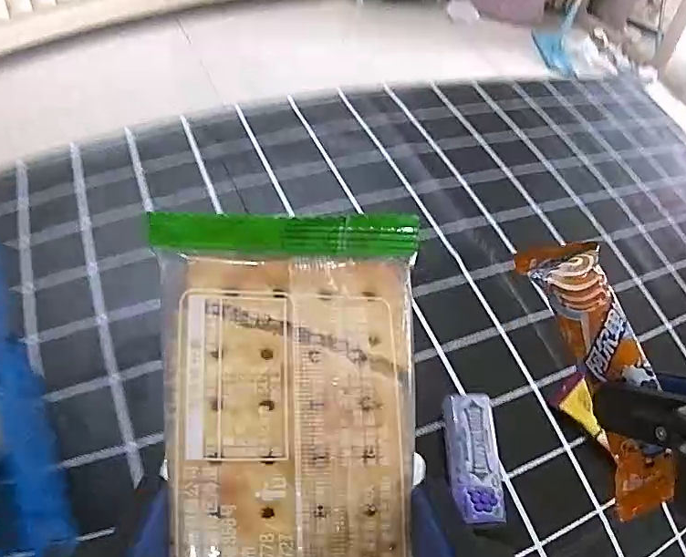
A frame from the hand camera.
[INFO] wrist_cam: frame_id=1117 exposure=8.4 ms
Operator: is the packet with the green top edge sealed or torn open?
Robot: Its green top edge looks sealed.
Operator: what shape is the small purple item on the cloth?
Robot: It's a small rectangular block, longer than it is wide.
Operator: Tell me the distance between the spot @ 591,314 and the purple gum pack @ 477,460. Give it in millimeters.
Robot: Just about 139 mm.
Operator: The spot @ 591,314: less than 100 mm from camera? Answer yes or no.
Robot: no
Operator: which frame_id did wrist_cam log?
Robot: The logged frame_id is 1117.
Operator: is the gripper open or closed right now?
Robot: I can't tell for sure, since the big clear packet in front hides most of the gripper.
Operator: At what distance from the camera does the spot at pixel 468,87 appear in millimeters?
Robot: I'd estimate 562 mm.
